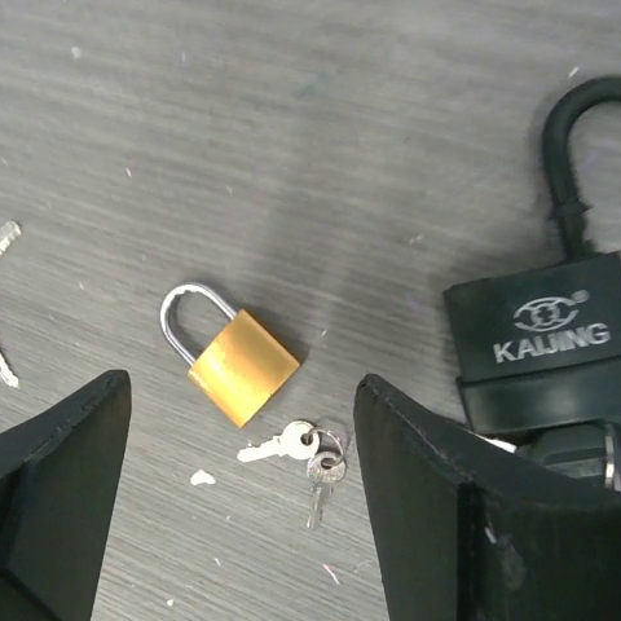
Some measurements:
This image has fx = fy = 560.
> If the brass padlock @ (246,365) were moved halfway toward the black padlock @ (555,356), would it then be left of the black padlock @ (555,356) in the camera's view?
Yes.
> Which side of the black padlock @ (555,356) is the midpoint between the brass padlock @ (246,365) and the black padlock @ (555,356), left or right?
Left.
